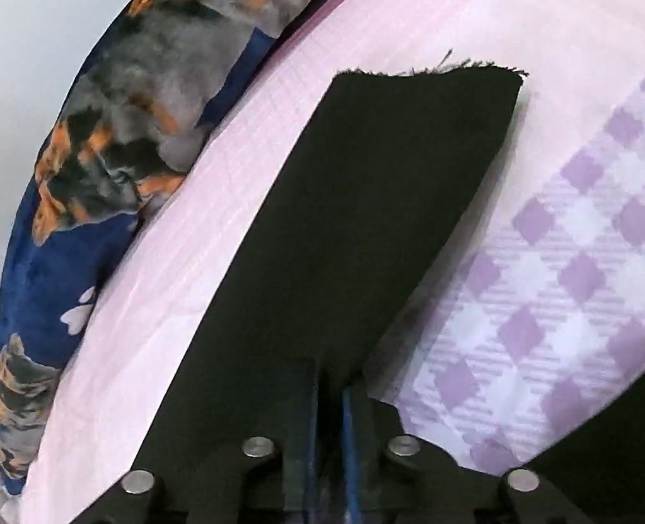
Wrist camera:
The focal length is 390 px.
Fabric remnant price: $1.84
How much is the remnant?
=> The fabric remnant costs $1.84.
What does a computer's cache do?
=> It keeps frequently used data close at hand so it can be accessed faster.
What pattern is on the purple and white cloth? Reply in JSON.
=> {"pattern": "checked"}
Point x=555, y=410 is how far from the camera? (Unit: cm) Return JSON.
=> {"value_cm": 8.9}
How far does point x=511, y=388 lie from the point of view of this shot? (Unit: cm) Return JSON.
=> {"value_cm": 10.0}
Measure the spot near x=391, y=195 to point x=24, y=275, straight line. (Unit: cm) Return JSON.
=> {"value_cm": 37.8}
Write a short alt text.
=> A black gripper reaches toward a strip of dark fabric with a frayed end, lying on pink and checked purple bedding.
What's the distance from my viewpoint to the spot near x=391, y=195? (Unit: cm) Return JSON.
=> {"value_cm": 15.3}
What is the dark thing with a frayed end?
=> It is a strip of dark fabric.
